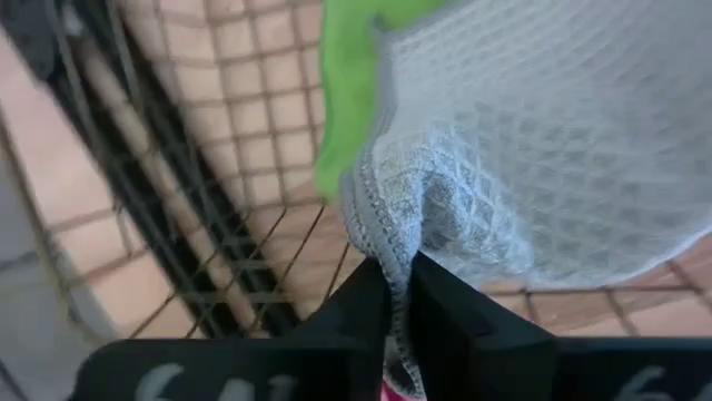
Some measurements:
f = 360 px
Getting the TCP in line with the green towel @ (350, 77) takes 2 centimetres left and 5 centimetres up.
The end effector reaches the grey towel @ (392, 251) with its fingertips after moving 0 centimetres left, 1 centimetre up and 2 centimetres back.
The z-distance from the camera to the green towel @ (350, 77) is 21 centimetres.
